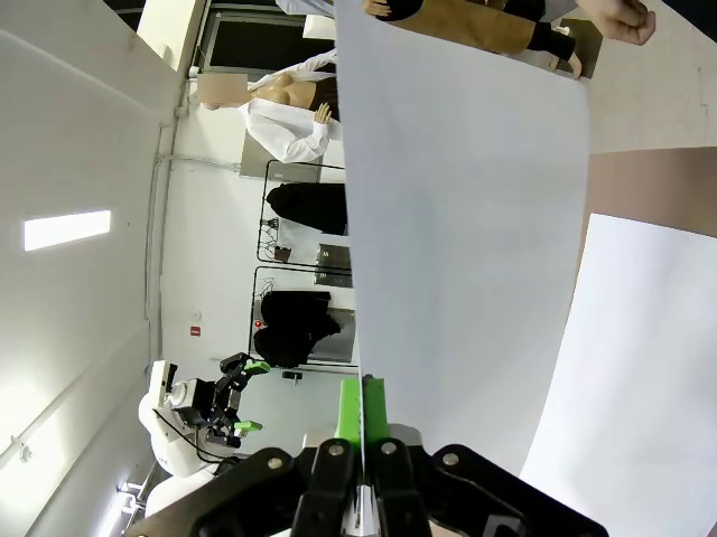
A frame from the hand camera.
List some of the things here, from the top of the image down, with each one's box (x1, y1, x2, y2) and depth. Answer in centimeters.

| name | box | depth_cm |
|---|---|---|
| mannequin | [364, 0, 583, 79] | 137.8 |
| black garment | [528, 22, 576, 62] | 142.4 |
| white shirt | [239, 49, 341, 162] | 190.5 |
| mannequin | [197, 50, 341, 162] | 187.1 |
| black garment | [309, 77, 341, 121] | 189.2 |
| black metal clothing rack | [255, 159, 351, 274] | 427.7 |
| black garment | [267, 183, 347, 235] | 393.5 |
| ceiling light | [24, 210, 111, 251] | 209.6 |
| white sheet | [521, 215, 717, 537] | 23.5 |
| black garment | [253, 291, 341, 368] | 440.2 |

